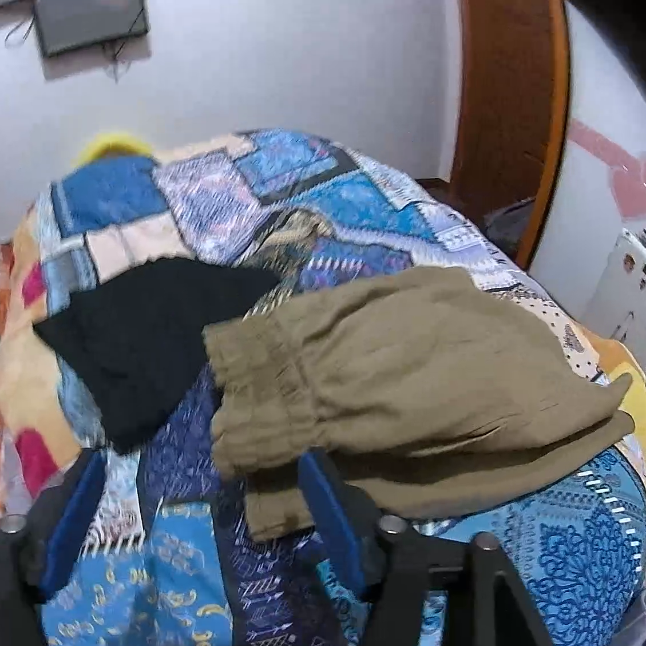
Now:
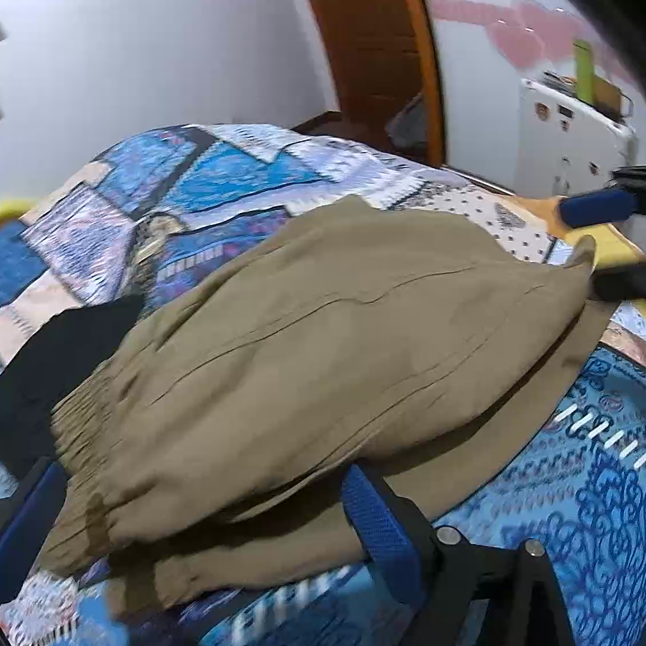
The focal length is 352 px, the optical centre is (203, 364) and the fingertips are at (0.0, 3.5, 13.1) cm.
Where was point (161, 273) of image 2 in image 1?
[311, 262]
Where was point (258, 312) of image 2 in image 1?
[430, 325]
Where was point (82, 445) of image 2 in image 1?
[244, 370]
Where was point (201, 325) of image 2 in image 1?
[382, 316]
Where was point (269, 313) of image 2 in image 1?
[436, 329]
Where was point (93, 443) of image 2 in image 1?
[260, 371]
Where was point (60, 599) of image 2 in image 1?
[117, 513]
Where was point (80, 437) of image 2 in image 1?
[242, 363]
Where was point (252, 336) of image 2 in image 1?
[431, 338]
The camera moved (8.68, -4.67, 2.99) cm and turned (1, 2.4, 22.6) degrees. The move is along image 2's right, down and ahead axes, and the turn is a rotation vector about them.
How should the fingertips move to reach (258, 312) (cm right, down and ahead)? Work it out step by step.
Match in image 1: (430, 325)
Lens distortion: too large to triangulate
Depth ≈ 15.3 cm
Right of the camera = (x − centre x) × depth / focal length = (258 − 203) × 15.3 / 352 = 2.4 cm
Down from the camera = (y − centre y) × depth / focal length = (312 − 364) × 15.3 / 352 = -2.3 cm
Offset = (right, down, depth) − fingertips = (2.4, -2.3, 15.3) − (0.0, 3.5, 13.1) = (2.4, -5.8, 2.2) cm
Would closing now pinch that exact spot? no
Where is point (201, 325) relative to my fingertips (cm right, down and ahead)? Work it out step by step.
Match in image 1: (382, 316)
Lens distortion: too large to triangulate
Depth ≈ 16.4 cm
Right of the camera = (x − centre x) × depth / focal length = (201 − 203) × 16.4 / 352 = -0.1 cm
Down from the camera = (y − centre y) × depth / focal length = (325 − 364) × 16.4 / 352 = -1.8 cm
Offset = (right, down, depth) − fingertips = (-0.1, -1.8, 16.4) − (0.0, 3.5, 13.1) = (-0.1, -5.3, 3.3) cm
Would closing now pinch that exact spot? no
